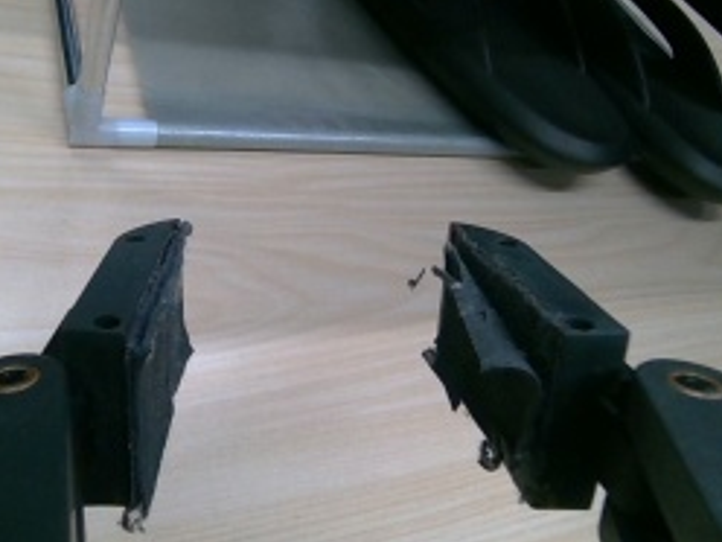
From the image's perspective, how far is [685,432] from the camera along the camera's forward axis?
6.7cm

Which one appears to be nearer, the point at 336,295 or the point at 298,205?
the point at 336,295

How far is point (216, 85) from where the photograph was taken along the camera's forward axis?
0.954 feet

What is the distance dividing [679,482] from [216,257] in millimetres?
195

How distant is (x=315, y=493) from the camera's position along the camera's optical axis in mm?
202

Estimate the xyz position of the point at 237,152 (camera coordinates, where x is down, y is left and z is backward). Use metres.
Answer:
(-0.053, 0.056, -0.276)

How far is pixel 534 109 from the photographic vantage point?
13.32 inches

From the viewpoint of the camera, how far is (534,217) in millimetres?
347

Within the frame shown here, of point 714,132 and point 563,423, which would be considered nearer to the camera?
point 563,423

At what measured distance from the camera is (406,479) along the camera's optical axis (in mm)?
220

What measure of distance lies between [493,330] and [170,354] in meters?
0.045

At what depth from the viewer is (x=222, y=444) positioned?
19.7 centimetres

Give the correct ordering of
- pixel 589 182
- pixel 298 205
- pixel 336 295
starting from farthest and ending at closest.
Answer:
1. pixel 589 182
2. pixel 298 205
3. pixel 336 295

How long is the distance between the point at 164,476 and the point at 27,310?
6.9 cm

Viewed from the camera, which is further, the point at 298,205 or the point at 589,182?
the point at 589,182

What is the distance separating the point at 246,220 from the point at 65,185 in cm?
7.2

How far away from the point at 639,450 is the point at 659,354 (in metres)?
0.274

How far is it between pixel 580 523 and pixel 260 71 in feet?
0.785

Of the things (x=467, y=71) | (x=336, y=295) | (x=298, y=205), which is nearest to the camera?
(x=336, y=295)

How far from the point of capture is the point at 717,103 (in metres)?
0.438

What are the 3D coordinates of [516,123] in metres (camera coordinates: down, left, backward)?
(-0.076, -0.078, -0.336)

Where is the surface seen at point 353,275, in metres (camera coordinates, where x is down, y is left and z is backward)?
(0.002, 0.004, -0.264)

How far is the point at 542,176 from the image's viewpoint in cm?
37.4
